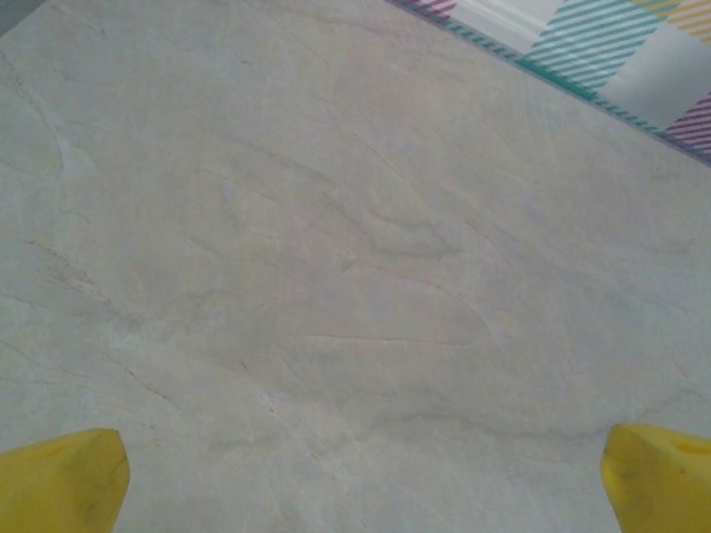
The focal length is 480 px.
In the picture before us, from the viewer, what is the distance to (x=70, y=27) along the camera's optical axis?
0.32 m

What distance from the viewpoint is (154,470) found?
0.21 m

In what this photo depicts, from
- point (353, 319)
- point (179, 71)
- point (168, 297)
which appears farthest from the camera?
point (179, 71)

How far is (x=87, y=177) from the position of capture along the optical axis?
0.27 m

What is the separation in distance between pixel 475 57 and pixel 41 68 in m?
0.35

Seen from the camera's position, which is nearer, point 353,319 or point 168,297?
point 168,297

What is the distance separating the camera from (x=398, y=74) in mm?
400

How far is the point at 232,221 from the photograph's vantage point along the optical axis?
287 mm

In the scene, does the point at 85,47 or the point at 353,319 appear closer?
the point at 353,319

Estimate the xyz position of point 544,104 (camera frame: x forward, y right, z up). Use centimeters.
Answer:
(44.4, 17.8, 15.2)

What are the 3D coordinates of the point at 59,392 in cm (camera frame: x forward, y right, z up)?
(21.8, -13.7, -5.8)

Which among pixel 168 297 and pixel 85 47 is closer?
pixel 168 297

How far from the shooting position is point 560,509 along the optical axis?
0.866 ft

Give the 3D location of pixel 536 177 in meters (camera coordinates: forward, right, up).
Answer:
(0.392, 0.150, 0.074)

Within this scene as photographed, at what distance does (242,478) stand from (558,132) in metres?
0.39

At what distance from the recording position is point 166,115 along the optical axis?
309mm

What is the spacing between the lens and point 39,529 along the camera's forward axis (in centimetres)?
7.1

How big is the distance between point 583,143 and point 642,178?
0.215 feet

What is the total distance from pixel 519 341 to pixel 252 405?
6.91 inches

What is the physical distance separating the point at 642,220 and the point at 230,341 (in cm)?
36.1

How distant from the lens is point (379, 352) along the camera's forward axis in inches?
10.86

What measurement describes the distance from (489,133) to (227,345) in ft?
0.92

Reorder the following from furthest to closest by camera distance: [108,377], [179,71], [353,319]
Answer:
[179,71] > [353,319] > [108,377]
